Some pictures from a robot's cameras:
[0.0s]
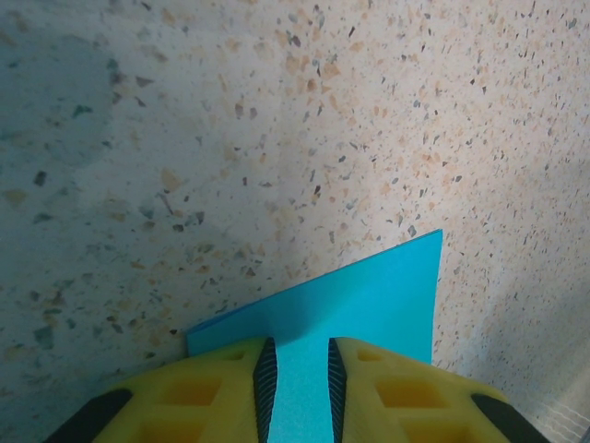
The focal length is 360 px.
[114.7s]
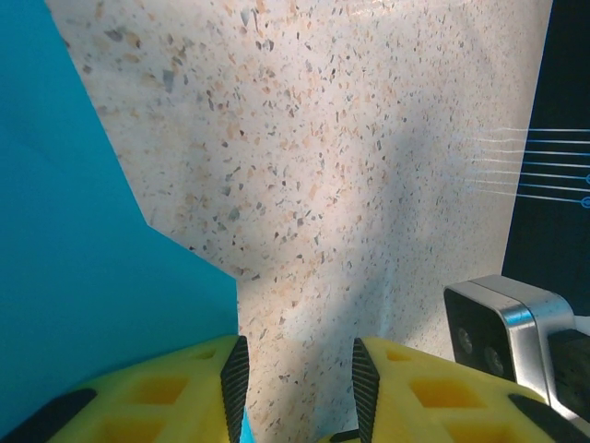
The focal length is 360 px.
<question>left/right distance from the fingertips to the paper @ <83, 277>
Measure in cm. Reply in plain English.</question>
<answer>Seen from the wrist camera, the paper @ <83, 277> is offset from the fingertips by 3.8 centimeters left.</answer>
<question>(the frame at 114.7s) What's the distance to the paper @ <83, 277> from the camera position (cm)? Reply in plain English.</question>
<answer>The depth of the paper @ <83, 277> is 6.2 centimeters.</answer>
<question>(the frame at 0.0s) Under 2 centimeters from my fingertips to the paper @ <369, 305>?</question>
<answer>No</answer>
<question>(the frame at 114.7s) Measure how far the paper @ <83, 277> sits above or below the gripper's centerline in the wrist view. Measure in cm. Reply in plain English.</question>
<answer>The gripper's vertical error to the paper @ <83, 277>, expressed in its own frame, is 3.6 centimeters up.</answer>
